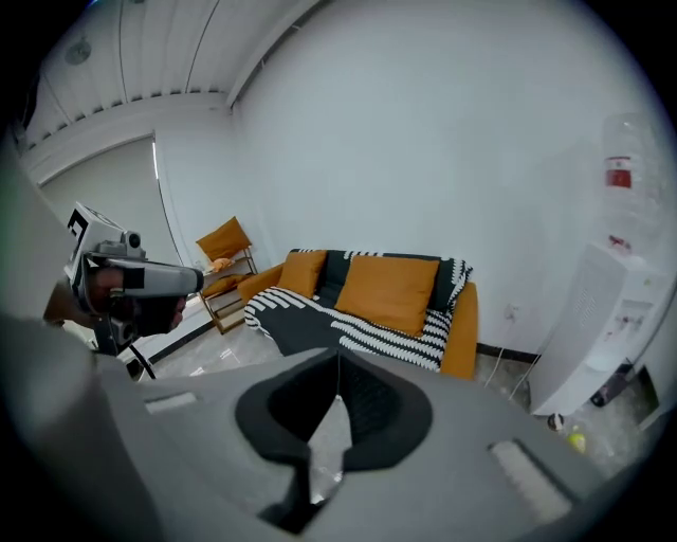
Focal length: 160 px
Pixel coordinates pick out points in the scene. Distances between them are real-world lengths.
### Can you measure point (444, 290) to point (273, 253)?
1.67 m.

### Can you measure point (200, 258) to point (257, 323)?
1.02 m.

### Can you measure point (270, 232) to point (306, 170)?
0.83 m.

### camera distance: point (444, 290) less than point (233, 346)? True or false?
True.

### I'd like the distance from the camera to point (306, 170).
1.04 m.

